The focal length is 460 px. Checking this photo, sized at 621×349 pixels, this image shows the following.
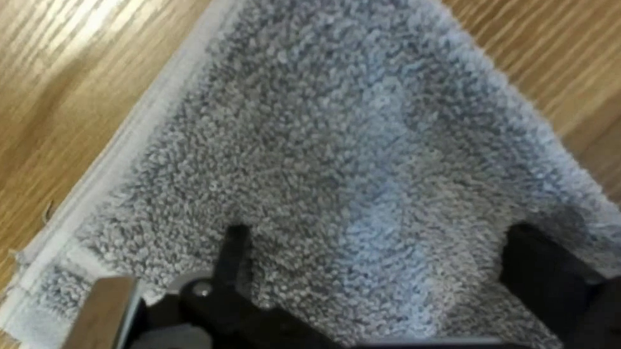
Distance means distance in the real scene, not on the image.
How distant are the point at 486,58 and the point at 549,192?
4.7 centimetres

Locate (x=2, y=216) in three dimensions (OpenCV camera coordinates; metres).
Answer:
(-0.103, 0.014, 0.154)

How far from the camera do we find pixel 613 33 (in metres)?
0.135

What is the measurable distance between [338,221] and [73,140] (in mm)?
88

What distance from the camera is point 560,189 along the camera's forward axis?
146 millimetres

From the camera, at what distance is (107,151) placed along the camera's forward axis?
0.481 ft

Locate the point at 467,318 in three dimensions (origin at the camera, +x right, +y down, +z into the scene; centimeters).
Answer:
(5.4, 5.0, 16.1)

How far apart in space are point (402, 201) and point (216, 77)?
69 millimetres

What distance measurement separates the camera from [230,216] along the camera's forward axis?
15.1 cm

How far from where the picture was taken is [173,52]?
5.44 inches

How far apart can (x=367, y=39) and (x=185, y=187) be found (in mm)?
72

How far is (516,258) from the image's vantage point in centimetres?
14.4

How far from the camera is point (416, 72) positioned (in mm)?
136

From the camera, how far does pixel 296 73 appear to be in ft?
0.444

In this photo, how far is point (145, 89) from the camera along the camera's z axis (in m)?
0.141

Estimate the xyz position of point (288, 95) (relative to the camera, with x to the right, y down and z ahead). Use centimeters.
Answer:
(-0.7, -2.3, 13.8)

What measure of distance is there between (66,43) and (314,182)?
0.085 metres

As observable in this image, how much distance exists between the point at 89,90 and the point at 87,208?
38 mm
